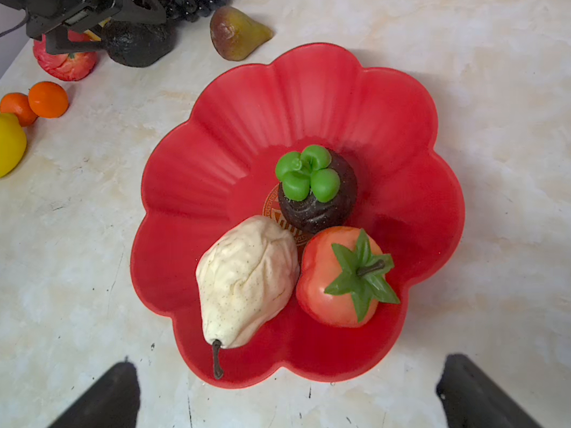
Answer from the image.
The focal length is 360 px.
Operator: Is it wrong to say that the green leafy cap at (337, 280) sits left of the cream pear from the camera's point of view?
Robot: yes
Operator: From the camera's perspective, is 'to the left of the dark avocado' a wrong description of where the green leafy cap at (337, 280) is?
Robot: yes
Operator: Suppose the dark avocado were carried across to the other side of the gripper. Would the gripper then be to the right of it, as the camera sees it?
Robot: no
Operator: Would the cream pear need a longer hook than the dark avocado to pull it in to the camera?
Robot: no
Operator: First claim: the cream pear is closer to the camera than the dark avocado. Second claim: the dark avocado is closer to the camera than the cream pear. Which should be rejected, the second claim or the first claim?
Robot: the second claim
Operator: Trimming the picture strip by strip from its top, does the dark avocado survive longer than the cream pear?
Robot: no
